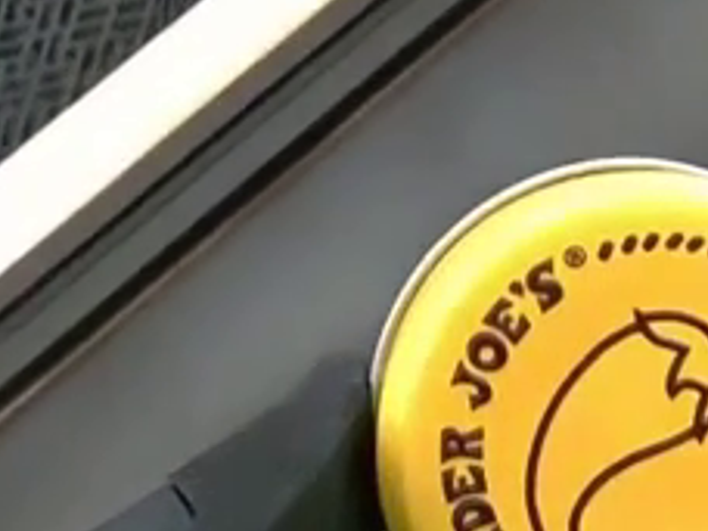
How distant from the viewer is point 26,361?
0.237 metres

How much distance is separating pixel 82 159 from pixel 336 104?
0.193ft

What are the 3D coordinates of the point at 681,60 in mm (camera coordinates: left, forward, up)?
(-82, 242, 52)

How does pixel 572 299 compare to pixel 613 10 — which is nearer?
pixel 572 299

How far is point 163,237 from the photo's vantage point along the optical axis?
23.5cm

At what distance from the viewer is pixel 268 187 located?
250 mm

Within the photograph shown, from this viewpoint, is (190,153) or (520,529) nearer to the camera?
(520,529)

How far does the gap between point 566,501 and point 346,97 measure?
0.163 m

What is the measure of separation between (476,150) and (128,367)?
0.098m

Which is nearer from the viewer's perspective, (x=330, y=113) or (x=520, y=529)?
(x=520, y=529)

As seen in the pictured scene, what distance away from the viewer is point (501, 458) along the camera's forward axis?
3.40 inches

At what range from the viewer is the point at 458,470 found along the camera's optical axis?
0.087 metres

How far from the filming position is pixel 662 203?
84 millimetres

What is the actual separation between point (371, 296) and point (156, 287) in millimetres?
51

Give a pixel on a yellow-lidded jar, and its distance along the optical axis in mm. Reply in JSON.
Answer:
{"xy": [631, 433], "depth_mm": 86}

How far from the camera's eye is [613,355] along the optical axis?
8.5cm

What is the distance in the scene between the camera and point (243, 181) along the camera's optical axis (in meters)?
0.236

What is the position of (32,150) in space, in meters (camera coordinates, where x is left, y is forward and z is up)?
(0.073, 0.248, 0.027)
